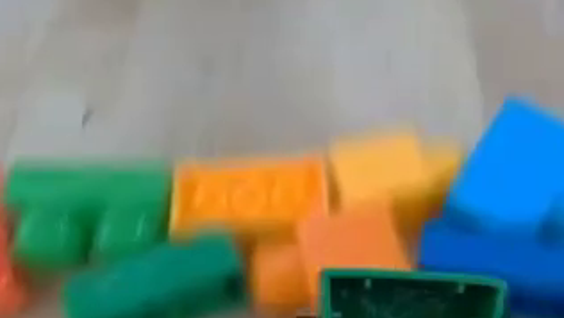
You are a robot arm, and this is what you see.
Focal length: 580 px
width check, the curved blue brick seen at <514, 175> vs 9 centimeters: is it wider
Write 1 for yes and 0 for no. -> 0
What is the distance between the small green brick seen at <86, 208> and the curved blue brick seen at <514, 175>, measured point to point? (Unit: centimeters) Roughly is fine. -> 17 centimeters
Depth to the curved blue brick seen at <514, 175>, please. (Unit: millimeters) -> 230 millimeters
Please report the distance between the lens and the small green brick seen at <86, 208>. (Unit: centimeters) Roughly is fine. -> 23 centimeters
